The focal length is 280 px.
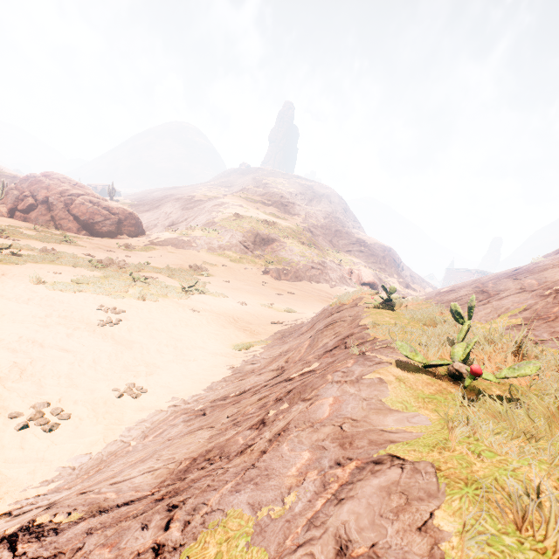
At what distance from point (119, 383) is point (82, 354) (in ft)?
4.81

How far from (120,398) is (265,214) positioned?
45415 mm

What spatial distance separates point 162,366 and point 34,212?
1054 inches

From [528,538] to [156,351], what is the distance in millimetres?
7114

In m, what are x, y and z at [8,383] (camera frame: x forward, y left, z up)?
(4.45, 4.31, -1.65)

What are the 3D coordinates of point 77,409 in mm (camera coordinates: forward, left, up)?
(4188, 3029, -1943)

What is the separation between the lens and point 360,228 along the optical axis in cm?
7100

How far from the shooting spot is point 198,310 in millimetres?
11094

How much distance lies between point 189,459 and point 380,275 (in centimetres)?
5099

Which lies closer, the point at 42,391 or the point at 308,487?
the point at 308,487

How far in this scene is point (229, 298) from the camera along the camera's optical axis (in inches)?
580

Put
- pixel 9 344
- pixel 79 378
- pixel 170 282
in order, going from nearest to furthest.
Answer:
1. pixel 79 378
2. pixel 9 344
3. pixel 170 282

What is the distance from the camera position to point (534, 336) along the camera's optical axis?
3.72m

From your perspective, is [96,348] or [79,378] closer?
[79,378]

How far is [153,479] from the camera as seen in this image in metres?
1.88

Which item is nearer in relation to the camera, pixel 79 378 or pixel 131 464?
pixel 131 464

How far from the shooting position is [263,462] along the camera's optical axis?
1281 mm

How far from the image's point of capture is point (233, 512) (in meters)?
1.08

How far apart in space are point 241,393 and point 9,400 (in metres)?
3.44

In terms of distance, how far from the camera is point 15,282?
901cm

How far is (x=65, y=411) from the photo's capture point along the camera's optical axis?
4074mm

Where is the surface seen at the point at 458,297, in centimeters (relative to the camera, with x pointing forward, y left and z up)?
(666, -425, -43)

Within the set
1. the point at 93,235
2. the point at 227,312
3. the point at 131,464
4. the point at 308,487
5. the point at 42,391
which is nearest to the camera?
the point at 308,487
